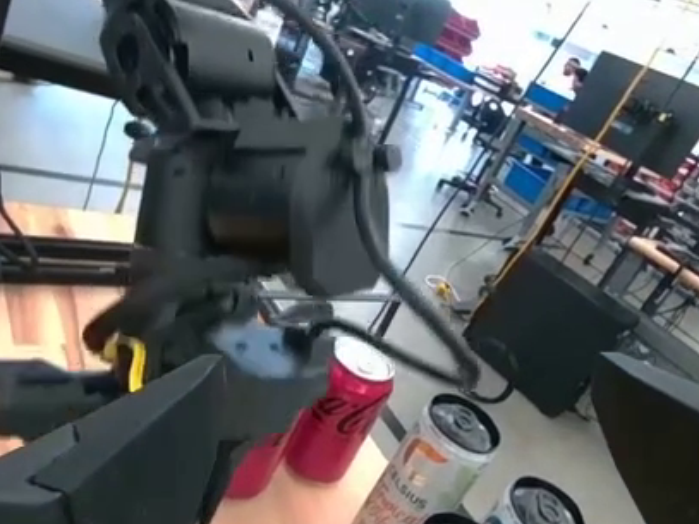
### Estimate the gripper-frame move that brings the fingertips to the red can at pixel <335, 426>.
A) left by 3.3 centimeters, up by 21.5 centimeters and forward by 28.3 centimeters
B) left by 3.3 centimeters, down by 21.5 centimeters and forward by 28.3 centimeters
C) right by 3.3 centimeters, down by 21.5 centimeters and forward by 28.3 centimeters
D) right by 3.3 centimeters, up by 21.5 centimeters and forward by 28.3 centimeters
B)

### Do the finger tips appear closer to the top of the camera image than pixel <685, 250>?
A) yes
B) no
B)

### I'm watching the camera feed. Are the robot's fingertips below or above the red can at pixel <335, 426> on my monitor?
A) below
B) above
B)

